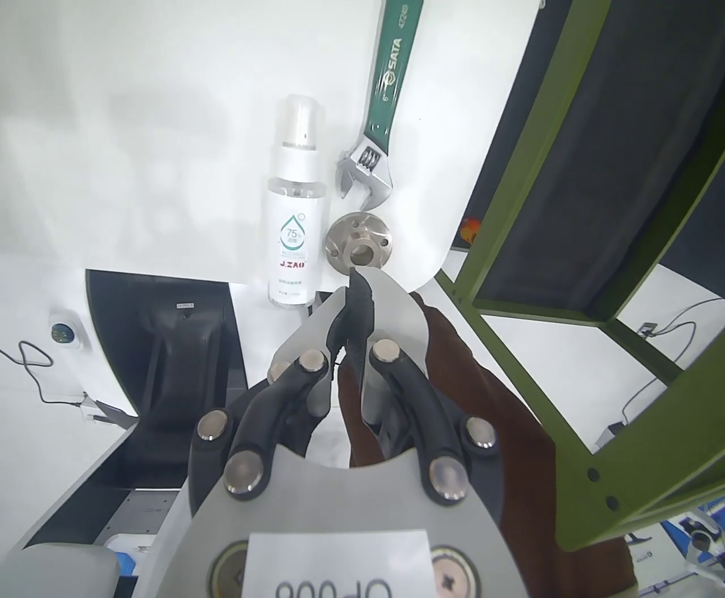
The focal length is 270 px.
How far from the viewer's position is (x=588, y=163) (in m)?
0.403

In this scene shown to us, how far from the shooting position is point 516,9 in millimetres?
151

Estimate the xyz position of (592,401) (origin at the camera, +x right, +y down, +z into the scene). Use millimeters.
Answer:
(1587, 747, 1666)

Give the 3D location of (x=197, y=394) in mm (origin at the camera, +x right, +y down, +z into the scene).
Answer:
(-372, 257, 640)

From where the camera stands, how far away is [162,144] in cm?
17.7

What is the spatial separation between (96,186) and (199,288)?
1.780 ft

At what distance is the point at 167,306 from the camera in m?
0.676

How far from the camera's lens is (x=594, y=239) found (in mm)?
481

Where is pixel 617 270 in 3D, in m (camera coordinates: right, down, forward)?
(0.547, -0.036, 0.518)

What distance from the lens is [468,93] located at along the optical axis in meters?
0.176

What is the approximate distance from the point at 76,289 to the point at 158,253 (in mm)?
511

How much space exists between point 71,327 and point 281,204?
670 millimetres

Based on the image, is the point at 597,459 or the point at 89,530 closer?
the point at 597,459

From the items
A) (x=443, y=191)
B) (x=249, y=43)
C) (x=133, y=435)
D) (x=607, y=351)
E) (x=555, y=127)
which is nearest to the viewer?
(x=249, y=43)

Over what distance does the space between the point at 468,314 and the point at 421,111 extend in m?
0.346

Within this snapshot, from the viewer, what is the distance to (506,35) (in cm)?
15.9

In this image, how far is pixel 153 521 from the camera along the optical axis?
499 mm

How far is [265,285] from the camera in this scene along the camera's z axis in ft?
0.791

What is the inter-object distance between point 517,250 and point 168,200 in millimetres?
520

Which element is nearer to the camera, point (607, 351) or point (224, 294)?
point (224, 294)

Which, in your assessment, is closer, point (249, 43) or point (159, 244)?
point (249, 43)

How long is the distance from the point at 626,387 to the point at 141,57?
2593 millimetres

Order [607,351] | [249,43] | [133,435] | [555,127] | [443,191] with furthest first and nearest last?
[607,351] → [133,435] → [555,127] → [443,191] → [249,43]
